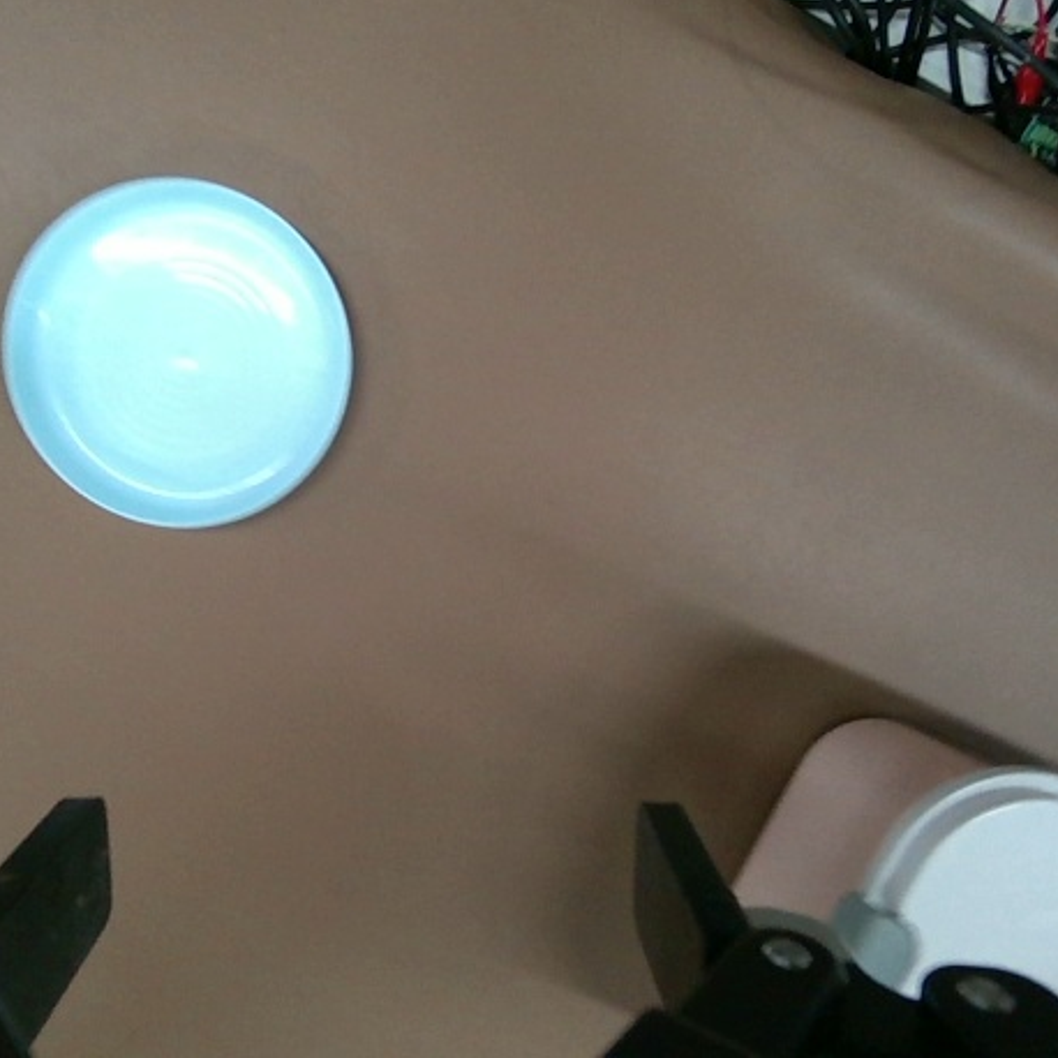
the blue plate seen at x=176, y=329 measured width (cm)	19
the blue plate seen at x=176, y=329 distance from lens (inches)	19
